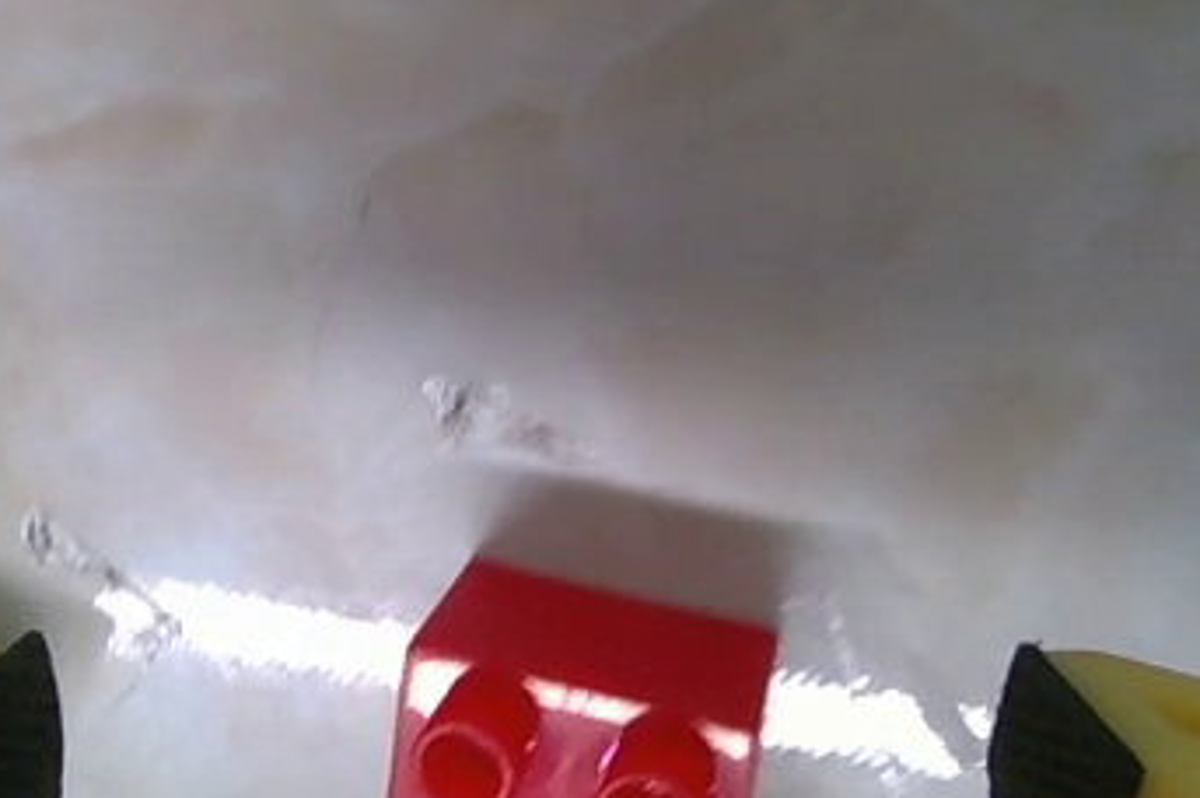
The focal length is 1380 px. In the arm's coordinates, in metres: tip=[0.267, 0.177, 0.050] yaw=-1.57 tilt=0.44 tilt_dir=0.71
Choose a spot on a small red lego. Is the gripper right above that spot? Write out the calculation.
Small red lego: at (575, 726)
Going straight down, the gripper lands at: (643, 513)
Gap right in the image ≈ -0.002 m
Gap up in the image ≈ -0.013 m
Image right, in the arm's axes = (cos(yaw), sin(yaw)) = (cos(-1.57), sin(-1.57)) = (0.001, -1.000)
Image up, in the arm's axes = (-sin(yaw), cos(yaw)) = (1.000, 0.001)
Move = gap right * image right + gap up * image up = -0.002 * (0.001, -1.000) + (-0.013) * (1.000, 0.001) = (-0.013, 0.002) m
Target = tip + move = (0.267, 0.177) + (-0.013, 0.002) = (0.254, 0.179) m
Length of the move = sqrt((-0.013)^2 + 0.002^2) = 0.013 m
Lined up (within 0.02 m)? 0.013 < 0.02, so yes
